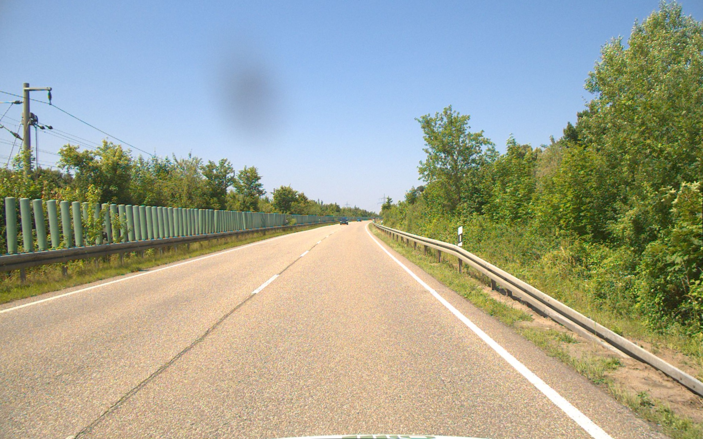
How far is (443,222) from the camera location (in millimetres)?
34774

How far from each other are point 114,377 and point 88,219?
12.8m

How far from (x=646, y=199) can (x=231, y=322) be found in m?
9.07

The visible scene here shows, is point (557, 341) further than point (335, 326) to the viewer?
No

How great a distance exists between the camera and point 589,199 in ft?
54.1

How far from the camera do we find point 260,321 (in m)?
8.84

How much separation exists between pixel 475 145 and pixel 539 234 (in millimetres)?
15779

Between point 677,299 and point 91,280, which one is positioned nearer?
point 677,299

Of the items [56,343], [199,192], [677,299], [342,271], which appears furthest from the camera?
[199,192]

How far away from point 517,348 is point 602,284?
7743mm

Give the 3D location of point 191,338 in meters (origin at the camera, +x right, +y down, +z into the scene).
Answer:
(-2.12, 1.50, 7.57)

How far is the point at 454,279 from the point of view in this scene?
50.5 feet

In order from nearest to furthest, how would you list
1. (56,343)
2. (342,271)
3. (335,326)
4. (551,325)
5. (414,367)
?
(414,367) → (56,343) → (335,326) → (551,325) → (342,271)

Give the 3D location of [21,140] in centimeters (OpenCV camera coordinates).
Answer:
(-2026, -434, 3562)

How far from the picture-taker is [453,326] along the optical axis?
8656 mm

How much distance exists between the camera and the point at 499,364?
637 centimetres

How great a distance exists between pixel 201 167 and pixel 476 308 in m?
35.4

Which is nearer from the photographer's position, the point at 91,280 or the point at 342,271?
the point at 91,280

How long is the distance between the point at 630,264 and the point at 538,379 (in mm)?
9413

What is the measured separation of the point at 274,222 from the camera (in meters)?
57.1

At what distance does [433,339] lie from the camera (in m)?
7.67

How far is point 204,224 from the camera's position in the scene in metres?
30.3

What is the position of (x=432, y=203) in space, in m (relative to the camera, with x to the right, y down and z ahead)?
(5.57, -0.86, 43.38)
